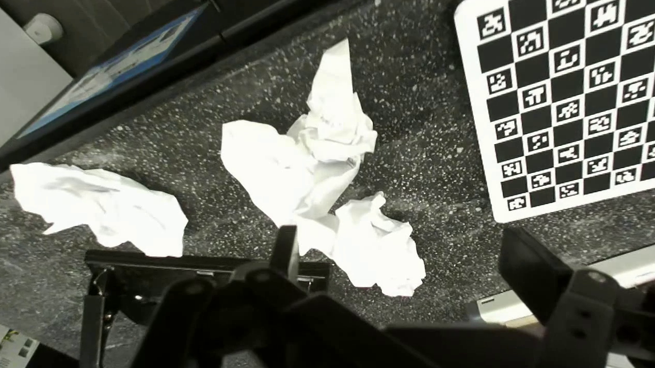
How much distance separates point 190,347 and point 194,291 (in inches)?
0.83

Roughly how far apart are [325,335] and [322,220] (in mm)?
186

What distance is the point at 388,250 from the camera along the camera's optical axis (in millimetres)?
318

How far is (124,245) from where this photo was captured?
0.402 meters

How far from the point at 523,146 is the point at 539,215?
0.104 m

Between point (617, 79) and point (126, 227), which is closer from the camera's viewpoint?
point (617, 79)

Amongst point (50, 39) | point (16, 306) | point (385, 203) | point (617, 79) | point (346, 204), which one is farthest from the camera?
point (50, 39)

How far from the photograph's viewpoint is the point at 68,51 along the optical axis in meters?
1.181

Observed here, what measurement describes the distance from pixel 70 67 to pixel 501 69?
1.386 metres

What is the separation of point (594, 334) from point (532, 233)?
0.315m

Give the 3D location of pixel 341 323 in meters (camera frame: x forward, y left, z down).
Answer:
(0.087, -0.003, 0.032)

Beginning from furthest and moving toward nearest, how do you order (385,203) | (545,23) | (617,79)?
(385,203), (617,79), (545,23)

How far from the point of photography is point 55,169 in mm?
317

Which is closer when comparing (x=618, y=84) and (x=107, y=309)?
(x=618, y=84)

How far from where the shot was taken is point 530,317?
0.428 m

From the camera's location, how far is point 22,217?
378 mm

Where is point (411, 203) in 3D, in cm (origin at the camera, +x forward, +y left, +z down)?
(34.4, -7.6, 1.8)

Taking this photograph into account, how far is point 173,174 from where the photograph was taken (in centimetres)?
33.0

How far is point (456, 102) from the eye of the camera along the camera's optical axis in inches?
10.73

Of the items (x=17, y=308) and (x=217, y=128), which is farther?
(x=17, y=308)

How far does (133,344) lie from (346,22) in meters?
0.564

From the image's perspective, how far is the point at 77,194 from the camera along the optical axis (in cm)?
32.1

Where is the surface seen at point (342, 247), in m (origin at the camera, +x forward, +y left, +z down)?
(0.312, -0.013, 0.053)
